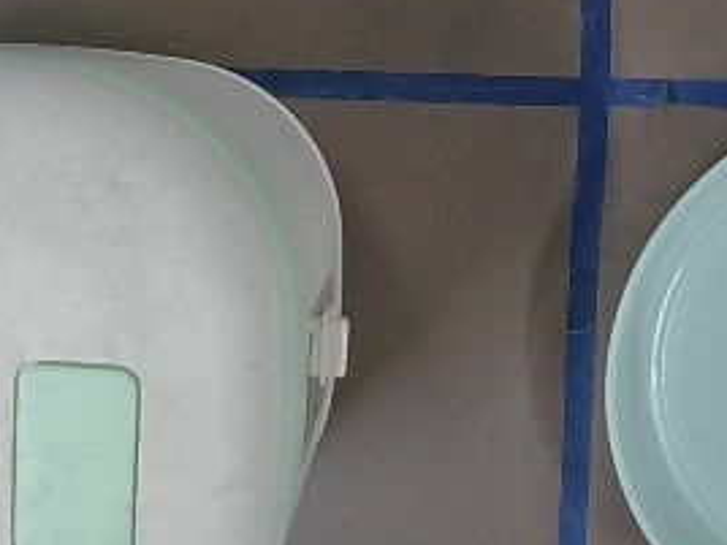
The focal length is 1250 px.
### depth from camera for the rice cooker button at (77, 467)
27.6 centimeters

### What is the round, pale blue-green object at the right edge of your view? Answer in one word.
Dish

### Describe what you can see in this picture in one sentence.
A white appliance with a pale green panel and a small cream latch sits on the left of a brownish surface marked with crossing strips of blue tape, with part of a round pale blue-green dish on the right.

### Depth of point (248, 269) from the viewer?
27.8 centimeters

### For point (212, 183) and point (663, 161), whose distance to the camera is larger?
point (663, 161)

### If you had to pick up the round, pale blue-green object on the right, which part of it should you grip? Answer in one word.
Rim

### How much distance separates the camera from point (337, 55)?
43.5 centimeters

